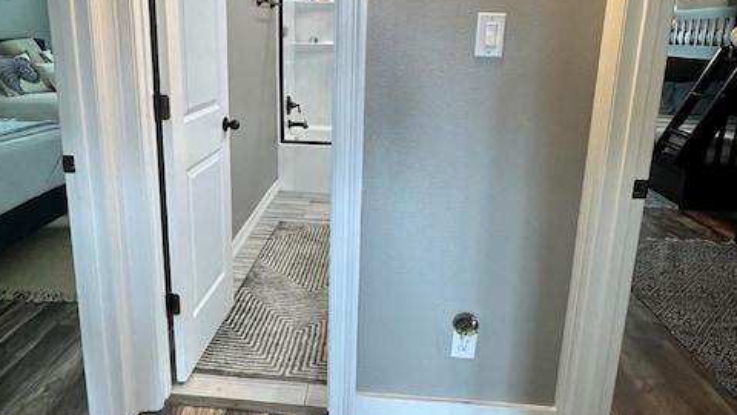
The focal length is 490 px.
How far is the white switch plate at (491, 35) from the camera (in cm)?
140.2
